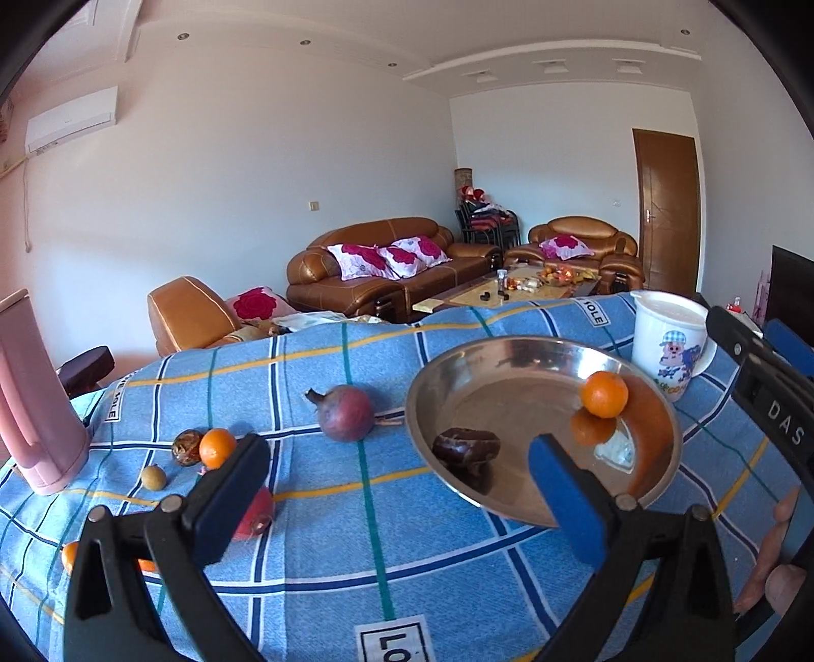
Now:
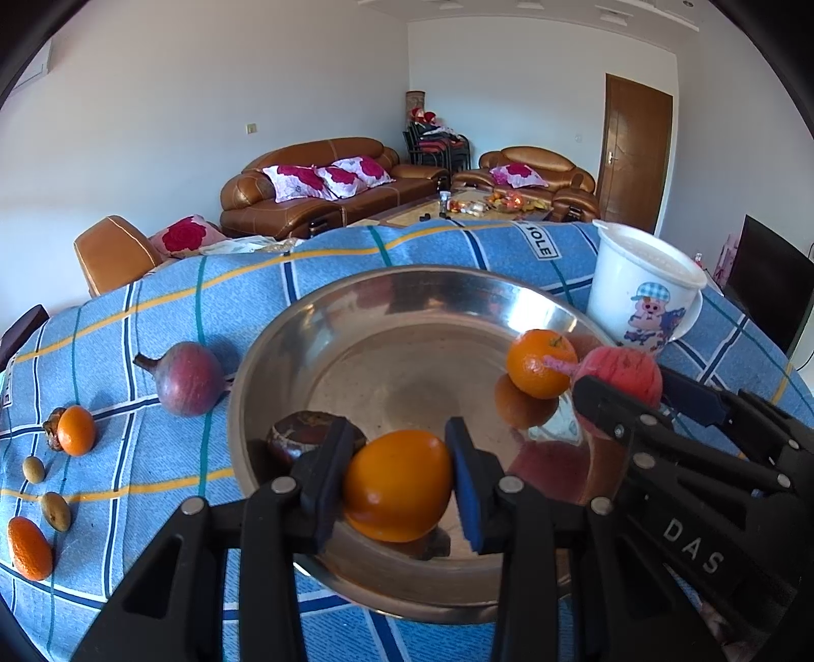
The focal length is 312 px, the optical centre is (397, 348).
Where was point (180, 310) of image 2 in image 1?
[328, 362]
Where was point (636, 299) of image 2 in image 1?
[663, 345]
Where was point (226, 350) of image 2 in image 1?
[371, 394]
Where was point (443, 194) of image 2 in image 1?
[500, 272]
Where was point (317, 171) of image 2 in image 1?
[379, 251]
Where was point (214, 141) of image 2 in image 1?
[280, 217]
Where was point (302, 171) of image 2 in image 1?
[365, 250]
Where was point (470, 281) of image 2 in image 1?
[549, 346]
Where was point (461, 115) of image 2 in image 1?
[507, 191]
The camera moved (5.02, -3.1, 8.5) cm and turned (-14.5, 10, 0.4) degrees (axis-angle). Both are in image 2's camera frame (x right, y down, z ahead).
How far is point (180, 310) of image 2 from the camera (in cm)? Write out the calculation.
Same point in image 1: (328, 362)
Lens distortion: too large to triangulate
Estimated depth ≈ 20.1 cm
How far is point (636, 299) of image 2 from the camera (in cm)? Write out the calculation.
Same point in image 1: (663, 345)
Lens distortion: too large to triangulate
Estimated depth ≈ 16.4 cm
